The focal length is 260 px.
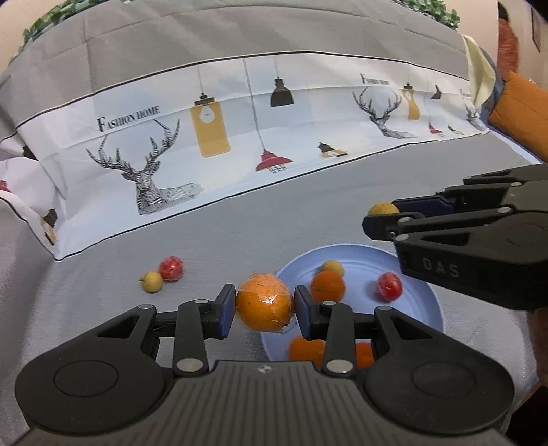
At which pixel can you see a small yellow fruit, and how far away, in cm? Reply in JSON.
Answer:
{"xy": [333, 267], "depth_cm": 28.4}

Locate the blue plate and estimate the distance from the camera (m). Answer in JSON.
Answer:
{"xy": [419, 305], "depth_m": 0.249}

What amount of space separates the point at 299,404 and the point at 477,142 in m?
1.019

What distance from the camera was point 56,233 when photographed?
13.77 inches

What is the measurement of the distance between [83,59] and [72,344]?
0.541 metres

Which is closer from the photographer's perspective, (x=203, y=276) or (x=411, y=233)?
(x=411, y=233)

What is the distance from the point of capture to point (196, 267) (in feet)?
1.066

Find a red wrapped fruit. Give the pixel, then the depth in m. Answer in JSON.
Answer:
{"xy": [171, 270], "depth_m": 0.294}

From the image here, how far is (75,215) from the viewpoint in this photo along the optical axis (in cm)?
39.5

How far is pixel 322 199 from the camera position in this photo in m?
0.418

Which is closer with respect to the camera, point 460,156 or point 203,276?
point 203,276

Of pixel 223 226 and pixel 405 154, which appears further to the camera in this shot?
pixel 405 154

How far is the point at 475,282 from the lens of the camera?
69mm

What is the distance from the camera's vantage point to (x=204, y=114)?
46.8 cm

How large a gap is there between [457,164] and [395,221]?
1.856 ft

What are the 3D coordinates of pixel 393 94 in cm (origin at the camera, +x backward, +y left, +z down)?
(-60.0, -36.8, -39.2)

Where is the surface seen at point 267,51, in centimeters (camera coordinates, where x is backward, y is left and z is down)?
(-45.1, -0.2, -38.2)

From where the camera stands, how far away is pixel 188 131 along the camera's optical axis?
467 mm

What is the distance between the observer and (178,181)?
0.466 metres

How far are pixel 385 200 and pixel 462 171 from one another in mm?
298
